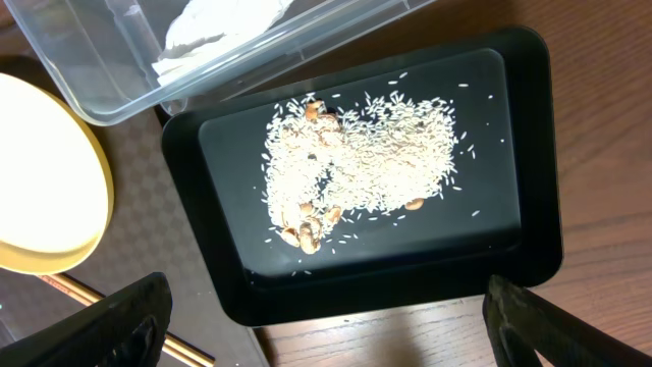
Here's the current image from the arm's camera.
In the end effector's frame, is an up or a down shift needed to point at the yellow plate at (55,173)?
Down.
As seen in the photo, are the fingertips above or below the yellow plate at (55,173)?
Below.
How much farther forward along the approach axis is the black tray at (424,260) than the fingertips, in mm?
Approximately 167 millimeters.
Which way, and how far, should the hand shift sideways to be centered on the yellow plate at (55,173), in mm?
Left by 251 millimeters.
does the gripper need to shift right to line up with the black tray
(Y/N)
Y.
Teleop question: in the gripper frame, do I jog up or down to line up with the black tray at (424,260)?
Down.
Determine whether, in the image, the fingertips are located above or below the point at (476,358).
Above.
